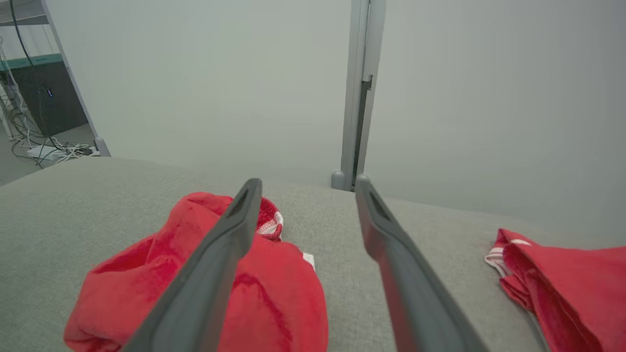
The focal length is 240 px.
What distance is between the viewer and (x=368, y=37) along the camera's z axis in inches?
19.74

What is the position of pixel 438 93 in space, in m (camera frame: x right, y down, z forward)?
(0.270, -0.171, 0.505)

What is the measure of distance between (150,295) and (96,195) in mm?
314

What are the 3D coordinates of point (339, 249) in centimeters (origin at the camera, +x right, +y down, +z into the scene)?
(3.0, 8.5, 26.5)

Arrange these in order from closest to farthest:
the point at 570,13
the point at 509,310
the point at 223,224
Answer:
the point at 223,224 → the point at 509,310 → the point at 570,13

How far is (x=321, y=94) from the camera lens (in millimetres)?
585

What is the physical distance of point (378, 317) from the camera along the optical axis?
0.199 meters

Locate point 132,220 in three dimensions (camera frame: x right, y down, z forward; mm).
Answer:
(-234, 62, 305)

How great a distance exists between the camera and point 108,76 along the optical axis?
76.1 cm

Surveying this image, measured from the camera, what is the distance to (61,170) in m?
0.450

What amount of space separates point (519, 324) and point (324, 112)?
1.706 feet

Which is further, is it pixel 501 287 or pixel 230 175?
pixel 230 175

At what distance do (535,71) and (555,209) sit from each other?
33.6cm

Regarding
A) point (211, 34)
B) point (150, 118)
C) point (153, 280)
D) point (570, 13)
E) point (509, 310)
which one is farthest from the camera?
point (150, 118)

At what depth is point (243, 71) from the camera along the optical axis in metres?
0.616

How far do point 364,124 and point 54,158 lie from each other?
172.1 centimetres

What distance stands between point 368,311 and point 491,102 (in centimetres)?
50.2

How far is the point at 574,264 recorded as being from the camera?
0.671ft

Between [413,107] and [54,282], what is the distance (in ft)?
2.068

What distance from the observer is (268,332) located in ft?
0.472

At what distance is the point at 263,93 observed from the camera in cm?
62.8

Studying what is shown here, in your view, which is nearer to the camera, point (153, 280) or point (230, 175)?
point (153, 280)

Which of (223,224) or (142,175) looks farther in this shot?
(142,175)
